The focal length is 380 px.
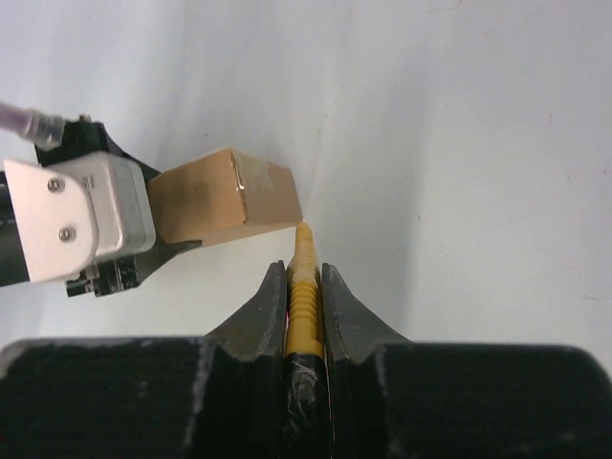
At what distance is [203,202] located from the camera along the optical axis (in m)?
0.256

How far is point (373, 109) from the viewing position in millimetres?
321

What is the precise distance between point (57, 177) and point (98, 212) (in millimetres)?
20

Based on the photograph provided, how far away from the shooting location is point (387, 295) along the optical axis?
289mm

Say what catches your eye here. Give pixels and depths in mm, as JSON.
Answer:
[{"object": "slim yellow knife", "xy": [303, 288], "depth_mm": 120}]

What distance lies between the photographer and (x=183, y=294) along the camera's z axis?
0.364 m

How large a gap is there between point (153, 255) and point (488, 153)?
0.252 meters

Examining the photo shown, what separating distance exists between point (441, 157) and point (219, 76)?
0.249 m

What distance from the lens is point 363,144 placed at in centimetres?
31.9

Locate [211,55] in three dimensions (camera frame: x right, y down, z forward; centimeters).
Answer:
(-10.8, -19.2, 40.5)

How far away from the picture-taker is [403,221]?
0.295 m

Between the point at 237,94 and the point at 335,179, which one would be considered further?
the point at 237,94

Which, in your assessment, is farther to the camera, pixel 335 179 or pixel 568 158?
pixel 335 179

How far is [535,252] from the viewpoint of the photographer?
256 millimetres

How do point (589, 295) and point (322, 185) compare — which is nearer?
point (589, 295)

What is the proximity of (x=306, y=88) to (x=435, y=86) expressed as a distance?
0.117 meters

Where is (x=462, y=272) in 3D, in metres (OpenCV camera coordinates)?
(0.111, 0.029, 0.272)

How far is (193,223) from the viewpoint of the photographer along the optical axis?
0.258m
